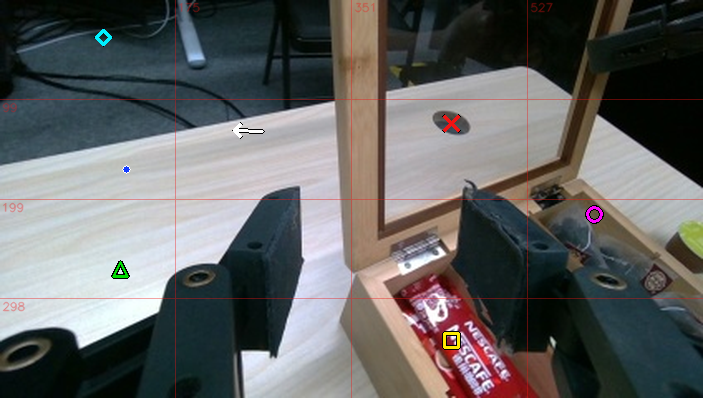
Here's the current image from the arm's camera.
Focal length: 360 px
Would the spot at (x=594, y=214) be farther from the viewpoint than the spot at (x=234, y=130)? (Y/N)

N.

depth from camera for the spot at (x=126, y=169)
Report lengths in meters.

0.332

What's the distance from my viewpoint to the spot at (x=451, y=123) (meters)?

0.220

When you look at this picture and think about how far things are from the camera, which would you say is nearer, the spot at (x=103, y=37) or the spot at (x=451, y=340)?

spot at (x=451, y=340)

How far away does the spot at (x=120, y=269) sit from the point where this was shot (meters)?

0.270

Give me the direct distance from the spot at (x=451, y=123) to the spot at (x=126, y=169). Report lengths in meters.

0.293

